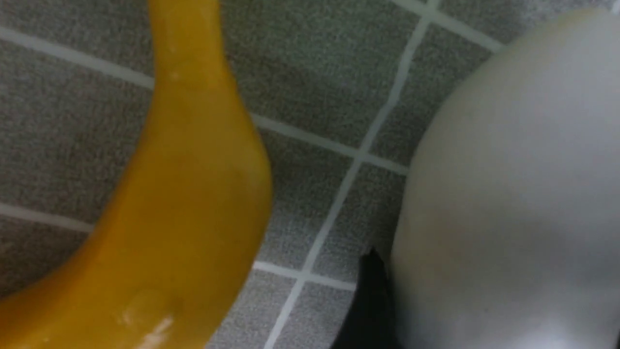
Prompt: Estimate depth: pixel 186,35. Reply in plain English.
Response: The z-distance from the camera to pixel 186,35 is 0.082 meters.

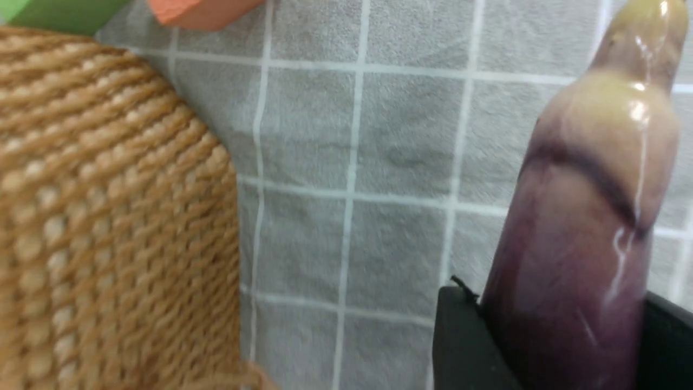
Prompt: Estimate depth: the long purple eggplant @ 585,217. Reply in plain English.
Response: The z-distance from the camera to the long purple eggplant @ 585,217 is 0.086 meters.

